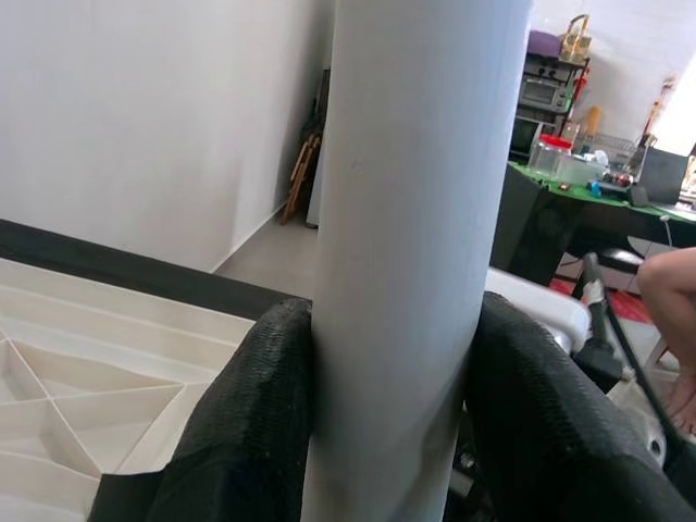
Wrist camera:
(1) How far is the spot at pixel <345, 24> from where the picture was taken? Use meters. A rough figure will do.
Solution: 0.07m.
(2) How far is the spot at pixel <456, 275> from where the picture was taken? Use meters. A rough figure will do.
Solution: 0.07m.
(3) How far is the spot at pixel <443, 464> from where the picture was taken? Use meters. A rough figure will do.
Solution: 0.08m.
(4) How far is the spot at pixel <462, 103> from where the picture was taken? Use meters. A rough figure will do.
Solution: 0.06m.
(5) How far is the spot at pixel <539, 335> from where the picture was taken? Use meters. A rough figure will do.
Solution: 0.07m.
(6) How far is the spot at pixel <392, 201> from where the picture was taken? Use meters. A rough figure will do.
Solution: 0.07m.
